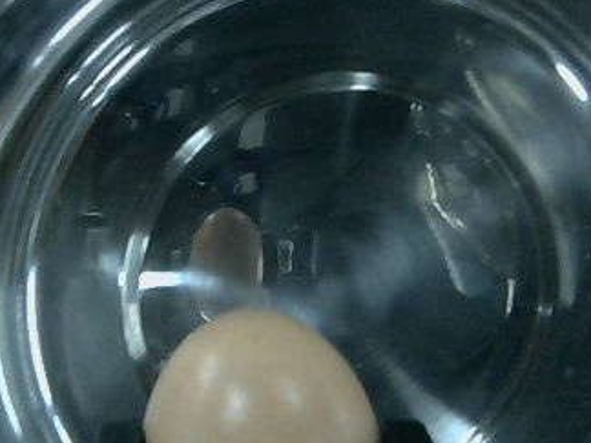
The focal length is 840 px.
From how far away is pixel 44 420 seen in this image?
0.773 feet

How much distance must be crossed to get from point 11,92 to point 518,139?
154mm

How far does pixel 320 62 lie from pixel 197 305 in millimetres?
83

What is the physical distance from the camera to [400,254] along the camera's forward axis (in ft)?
0.881

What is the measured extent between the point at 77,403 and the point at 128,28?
0.112 m

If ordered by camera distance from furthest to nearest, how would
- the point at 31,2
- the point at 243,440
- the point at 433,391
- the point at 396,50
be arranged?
the point at 433,391, the point at 396,50, the point at 31,2, the point at 243,440

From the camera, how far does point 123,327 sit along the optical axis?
25.4 cm

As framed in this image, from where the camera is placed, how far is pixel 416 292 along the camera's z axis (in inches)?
10.67

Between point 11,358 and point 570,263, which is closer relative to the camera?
point 11,358

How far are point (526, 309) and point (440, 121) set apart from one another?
6.5cm

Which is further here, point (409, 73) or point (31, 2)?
point (409, 73)

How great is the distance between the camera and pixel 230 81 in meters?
0.243

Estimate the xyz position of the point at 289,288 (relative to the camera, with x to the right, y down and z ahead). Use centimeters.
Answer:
(-0.2, 2.1, 26.5)

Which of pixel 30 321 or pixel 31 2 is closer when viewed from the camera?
pixel 31 2

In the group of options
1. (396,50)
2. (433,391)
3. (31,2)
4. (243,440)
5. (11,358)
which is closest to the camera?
(243,440)

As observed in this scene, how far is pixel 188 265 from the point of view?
0.849 ft

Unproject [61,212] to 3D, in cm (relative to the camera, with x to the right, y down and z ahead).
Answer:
(-6.6, -0.2, 23.4)

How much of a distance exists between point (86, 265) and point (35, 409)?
1.70 inches

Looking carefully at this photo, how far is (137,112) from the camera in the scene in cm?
23.4

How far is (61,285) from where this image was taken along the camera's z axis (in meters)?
0.241

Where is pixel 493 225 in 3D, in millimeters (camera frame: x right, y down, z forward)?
(61, 1, 270)

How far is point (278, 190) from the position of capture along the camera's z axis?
0.260 metres

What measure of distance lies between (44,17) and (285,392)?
9.3cm
